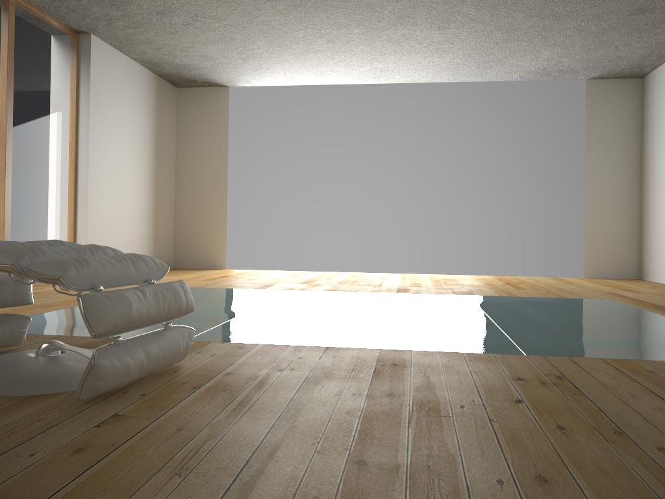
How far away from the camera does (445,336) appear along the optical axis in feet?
8.97

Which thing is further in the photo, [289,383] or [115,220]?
[115,220]

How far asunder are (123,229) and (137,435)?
547 cm

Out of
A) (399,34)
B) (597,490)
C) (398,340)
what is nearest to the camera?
(597,490)

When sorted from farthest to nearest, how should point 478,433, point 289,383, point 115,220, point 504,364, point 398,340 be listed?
1. point 115,220
2. point 398,340
3. point 504,364
4. point 289,383
5. point 478,433

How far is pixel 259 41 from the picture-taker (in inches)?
233

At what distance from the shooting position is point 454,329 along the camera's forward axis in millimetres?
2929

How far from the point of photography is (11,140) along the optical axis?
481 cm

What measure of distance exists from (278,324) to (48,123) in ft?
11.9

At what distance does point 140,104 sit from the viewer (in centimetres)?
680

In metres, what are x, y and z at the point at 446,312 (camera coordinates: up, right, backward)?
(-0.50, 0.72, -3.62)

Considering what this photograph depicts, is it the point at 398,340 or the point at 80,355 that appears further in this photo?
the point at 398,340

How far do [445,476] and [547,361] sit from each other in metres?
1.23

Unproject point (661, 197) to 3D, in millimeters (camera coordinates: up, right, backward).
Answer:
(391, 3675, -6432)

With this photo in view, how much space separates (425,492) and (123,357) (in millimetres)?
974

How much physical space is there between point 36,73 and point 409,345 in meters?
4.42

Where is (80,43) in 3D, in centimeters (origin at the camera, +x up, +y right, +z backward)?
(189, -251, -575)

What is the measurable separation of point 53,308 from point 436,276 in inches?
179

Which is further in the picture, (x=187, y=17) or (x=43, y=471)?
(x=187, y=17)

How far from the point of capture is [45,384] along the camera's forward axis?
1.68 metres

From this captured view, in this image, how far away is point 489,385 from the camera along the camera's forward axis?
6.00 ft

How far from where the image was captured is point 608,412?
1.57 metres

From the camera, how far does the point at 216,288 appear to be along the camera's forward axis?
4933 millimetres
